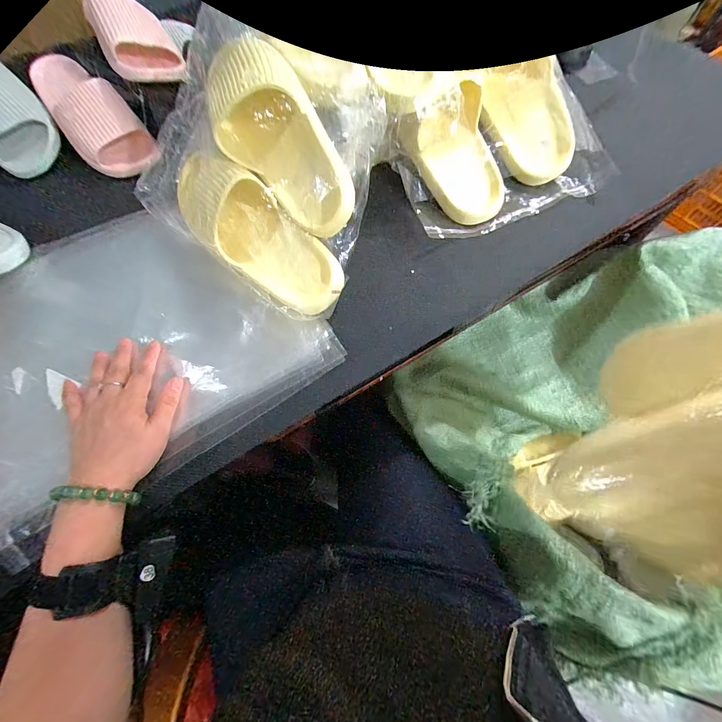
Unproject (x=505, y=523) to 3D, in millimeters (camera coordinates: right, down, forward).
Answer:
(199, 223, 447)

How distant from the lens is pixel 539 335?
644mm

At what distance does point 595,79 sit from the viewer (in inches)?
21.32

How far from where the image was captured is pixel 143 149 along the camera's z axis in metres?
0.520

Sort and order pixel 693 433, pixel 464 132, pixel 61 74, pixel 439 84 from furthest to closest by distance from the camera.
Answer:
pixel 61 74
pixel 464 132
pixel 439 84
pixel 693 433

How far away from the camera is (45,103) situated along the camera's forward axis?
1.761 ft

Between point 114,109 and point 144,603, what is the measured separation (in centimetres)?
66.5

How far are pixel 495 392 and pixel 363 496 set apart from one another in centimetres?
31.1

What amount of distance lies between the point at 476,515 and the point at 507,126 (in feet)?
1.765

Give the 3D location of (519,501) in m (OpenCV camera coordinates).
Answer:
(0.209, 0.185, 0.429)

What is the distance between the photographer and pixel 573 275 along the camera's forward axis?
600 mm

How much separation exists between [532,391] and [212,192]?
59.0 centimetres

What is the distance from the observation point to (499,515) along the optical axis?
451mm

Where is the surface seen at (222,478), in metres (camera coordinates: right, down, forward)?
(-0.149, 0.126, 0.350)

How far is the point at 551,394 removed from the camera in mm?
600

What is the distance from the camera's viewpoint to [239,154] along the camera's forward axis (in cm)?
35.5

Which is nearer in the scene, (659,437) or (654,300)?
(659,437)

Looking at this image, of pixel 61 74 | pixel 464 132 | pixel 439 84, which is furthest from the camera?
pixel 61 74

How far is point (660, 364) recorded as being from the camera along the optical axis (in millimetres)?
348

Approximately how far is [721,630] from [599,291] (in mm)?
494

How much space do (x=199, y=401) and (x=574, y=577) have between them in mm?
478

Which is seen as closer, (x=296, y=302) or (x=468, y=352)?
(x=296, y=302)

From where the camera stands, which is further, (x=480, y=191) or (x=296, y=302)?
(x=480, y=191)
